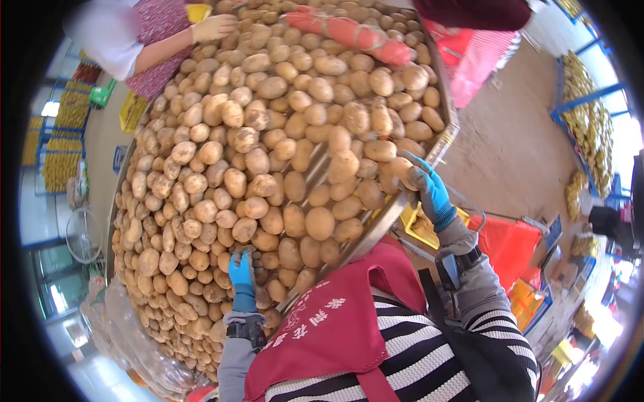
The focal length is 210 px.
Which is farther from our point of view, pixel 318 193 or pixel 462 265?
pixel 318 193

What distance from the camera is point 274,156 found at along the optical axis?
47.7cm

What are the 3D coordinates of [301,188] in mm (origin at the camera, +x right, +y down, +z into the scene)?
(-77, -30, 477)

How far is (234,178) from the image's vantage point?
1.419 ft

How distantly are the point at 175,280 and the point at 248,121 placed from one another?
472mm

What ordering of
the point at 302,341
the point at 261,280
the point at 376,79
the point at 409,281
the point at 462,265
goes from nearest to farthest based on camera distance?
the point at 302,341
the point at 462,265
the point at 409,281
the point at 376,79
the point at 261,280

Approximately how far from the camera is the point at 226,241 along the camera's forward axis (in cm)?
46.5

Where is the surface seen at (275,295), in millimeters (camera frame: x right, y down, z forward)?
(-158, 255, 495)

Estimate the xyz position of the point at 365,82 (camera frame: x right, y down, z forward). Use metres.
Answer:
(0.077, -0.290, 0.440)

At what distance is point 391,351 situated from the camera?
17.3 centimetres

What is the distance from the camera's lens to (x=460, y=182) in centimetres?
120.7

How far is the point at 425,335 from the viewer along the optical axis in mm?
184

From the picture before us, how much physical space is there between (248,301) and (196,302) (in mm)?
224

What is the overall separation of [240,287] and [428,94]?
2.232 feet

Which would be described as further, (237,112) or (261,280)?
(261,280)

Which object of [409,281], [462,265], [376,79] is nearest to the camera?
[462,265]

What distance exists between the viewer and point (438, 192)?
1.072 feet

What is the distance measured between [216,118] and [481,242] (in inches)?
41.40

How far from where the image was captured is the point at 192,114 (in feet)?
1.289

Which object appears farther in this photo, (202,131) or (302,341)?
(202,131)

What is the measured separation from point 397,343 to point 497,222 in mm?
763

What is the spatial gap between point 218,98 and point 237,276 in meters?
0.437

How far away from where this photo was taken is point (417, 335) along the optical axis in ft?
0.614
